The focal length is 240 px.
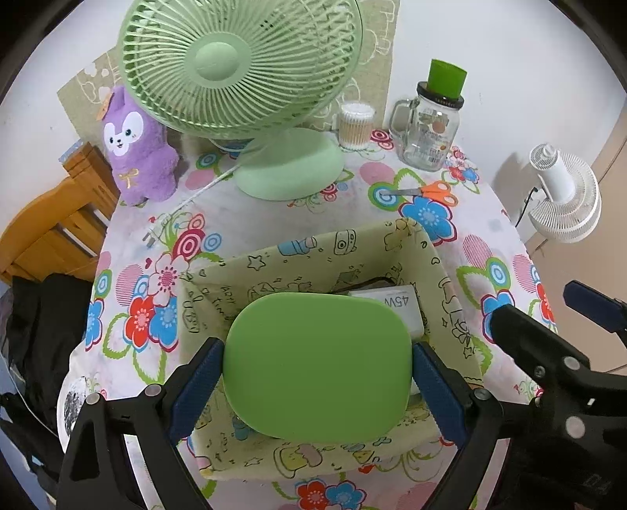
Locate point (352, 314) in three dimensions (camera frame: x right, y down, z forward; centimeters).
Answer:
(1.7, 1.9, 11.2)

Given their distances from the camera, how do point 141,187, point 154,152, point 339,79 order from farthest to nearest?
point 141,187 > point 154,152 > point 339,79

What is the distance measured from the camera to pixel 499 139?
0.433 meters

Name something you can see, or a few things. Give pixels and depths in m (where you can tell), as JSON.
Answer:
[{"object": "purple plush", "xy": [137, 157], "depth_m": 0.257}, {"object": "open fabric basket", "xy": [314, 243], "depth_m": 0.171}, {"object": "wooden chair", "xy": [51, 232]}, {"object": "green rounded-rectangle box", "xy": [318, 365], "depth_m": 0.104}]

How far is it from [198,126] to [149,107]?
6.6 centimetres

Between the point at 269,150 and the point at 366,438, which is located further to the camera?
the point at 269,150

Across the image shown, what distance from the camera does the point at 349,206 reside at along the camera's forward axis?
31.1 centimetres

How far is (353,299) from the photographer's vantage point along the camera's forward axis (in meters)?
0.115

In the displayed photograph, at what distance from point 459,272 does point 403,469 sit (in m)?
0.239

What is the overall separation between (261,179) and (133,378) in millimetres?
319

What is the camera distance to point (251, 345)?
107 mm

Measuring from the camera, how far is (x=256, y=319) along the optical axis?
111mm

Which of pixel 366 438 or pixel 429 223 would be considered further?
pixel 429 223

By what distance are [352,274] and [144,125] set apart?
356 millimetres

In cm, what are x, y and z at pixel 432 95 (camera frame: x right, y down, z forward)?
(15.7, -24.0, 23.1)

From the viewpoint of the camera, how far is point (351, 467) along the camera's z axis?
10.5 cm

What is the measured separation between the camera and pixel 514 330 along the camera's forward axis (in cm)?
7.0

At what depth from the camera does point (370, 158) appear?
358 millimetres
